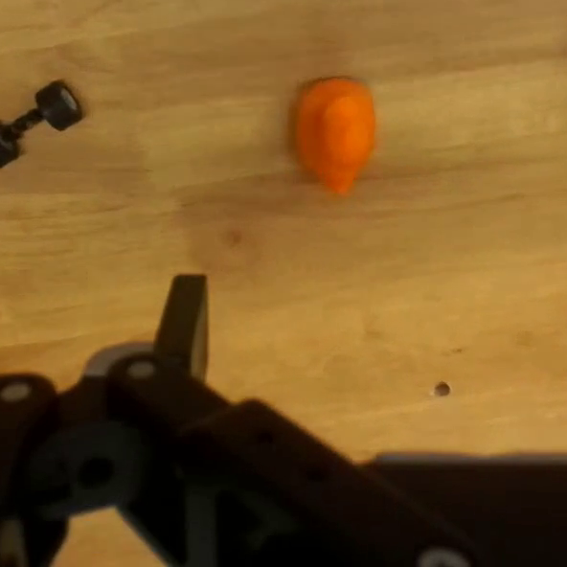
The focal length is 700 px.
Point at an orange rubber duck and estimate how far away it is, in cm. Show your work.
Position in the image: (334, 118)
Edge pixels: (335, 78), (335, 192)
Span in the image = 192 - 78 = 114 px
Physical span: about 5.1 cm
Depth = focal length * physical span / span in the image = 700 * 5.1 / 114 = 31.3 cm
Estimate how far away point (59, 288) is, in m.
0.38
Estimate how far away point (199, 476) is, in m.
0.09
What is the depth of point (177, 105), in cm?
33.9
